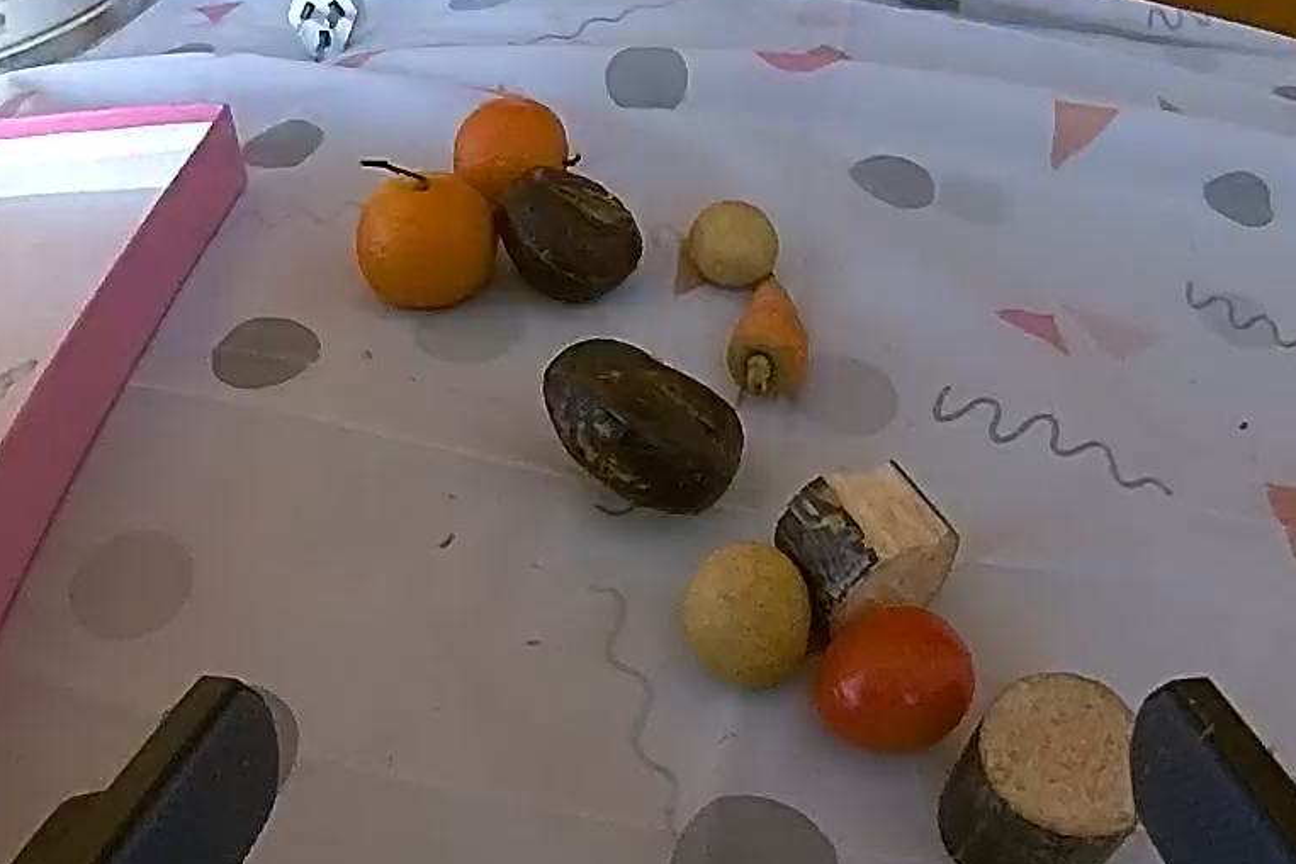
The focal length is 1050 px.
Does the red tomato @ <892, 676> have a width smaller than 0.062m?
Answer:
yes
Toward the red tomato @ <892, 676>: must the pink-rimmed tray @ <48, 413> shift left or right in the frame?
Answer:
right
To bring the pink-rimmed tray @ <48, 413> over to the red tomato @ <892, 676>, does the robot need to move it down or up in the image?
Answer:
down
Horizontal direction for moving the pink-rimmed tray @ <48, 413> to the small carrot? (left/right)
Answer:
right
In the image, should the red tomato @ <892, 676> move up or down to reach the small carrot?
Answer:
up
